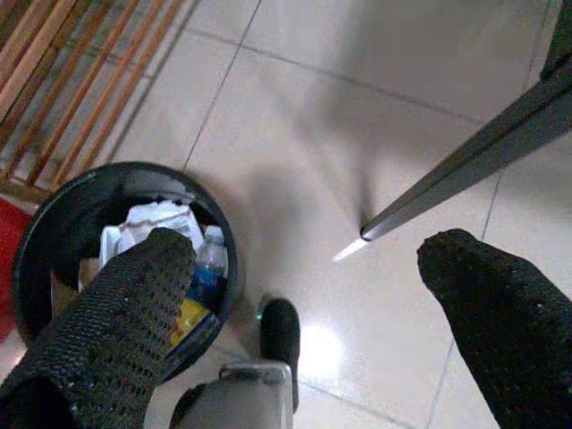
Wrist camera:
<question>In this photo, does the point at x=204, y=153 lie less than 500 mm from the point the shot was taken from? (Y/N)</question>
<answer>N</answer>
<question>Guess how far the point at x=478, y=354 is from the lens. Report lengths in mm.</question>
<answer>The point at x=478, y=354 is at a depth of 78 mm.</answer>
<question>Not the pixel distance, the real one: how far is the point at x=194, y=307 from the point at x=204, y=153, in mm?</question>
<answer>In the real scene, the point at x=194, y=307 and the point at x=204, y=153 are separated by 291 mm, point to point.</answer>
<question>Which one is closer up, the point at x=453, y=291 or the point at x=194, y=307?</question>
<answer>Comparing how far the point at x=453, y=291 and the point at x=194, y=307 are from the camera, the nearer is the point at x=453, y=291.</answer>
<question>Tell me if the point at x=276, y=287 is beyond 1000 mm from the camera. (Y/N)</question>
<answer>N</answer>
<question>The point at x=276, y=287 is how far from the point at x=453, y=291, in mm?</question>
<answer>The actual distance between the point at x=453, y=291 and the point at x=276, y=287 is close to 550 mm.</answer>
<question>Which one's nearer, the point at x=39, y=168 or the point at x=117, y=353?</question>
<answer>Of the point at x=39, y=168 and the point at x=117, y=353, the lower depth value goes to the point at x=117, y=353.</answer>
